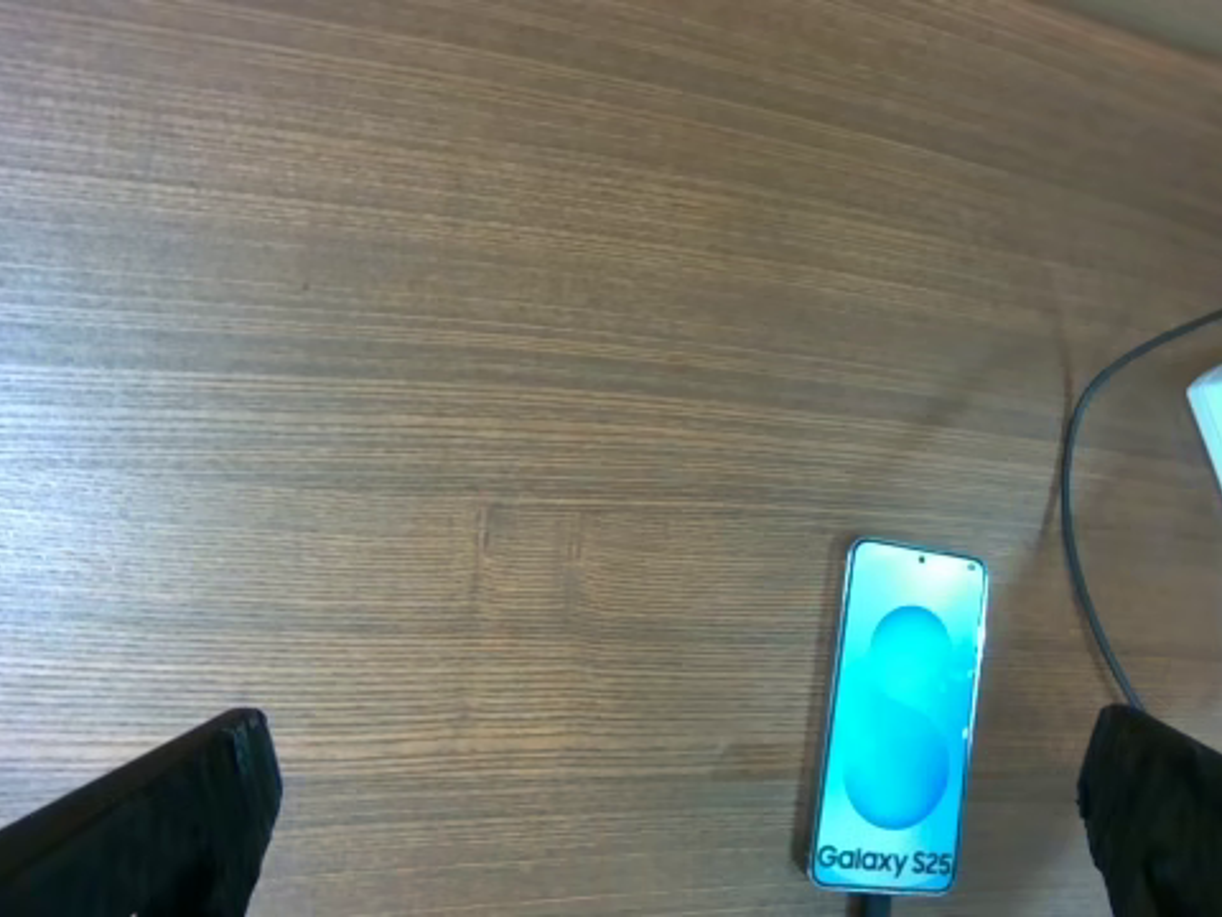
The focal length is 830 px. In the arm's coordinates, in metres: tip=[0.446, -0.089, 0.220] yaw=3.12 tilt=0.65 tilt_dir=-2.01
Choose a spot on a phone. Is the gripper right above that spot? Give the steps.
Phone: pixel (894, 765)
Spot straight below the gripper: (499, 621)
Error right in the picture ≈ 0.169 m
Error up in the picture ≈ -0.062 m
Picture right, in the arm's axes = (cos(yaw), sin(yaw)) = (cos(3.12), sin(3.12)) = (-1.000, 0.022)
Picture up, in the arm's axes = (-sin(yaw), cos(yaw)) = (-0.022, -1.000)
Move = error right · picture right + error up · picture up = 0.169 · (-1.000, 0.022) + (-0.062) · (-0.022, -1.000) = (-0.168, 0.066) m
Goal = tip + move = (0.446, -0.089) + (-0.168, 0.066) = (0.278, -0.023) m
Distance to move = √((-0.168)² + 0.066²) = 0.180 m
Lined up (within 0.02 m)? 0.180 ≥ 0.02, so no
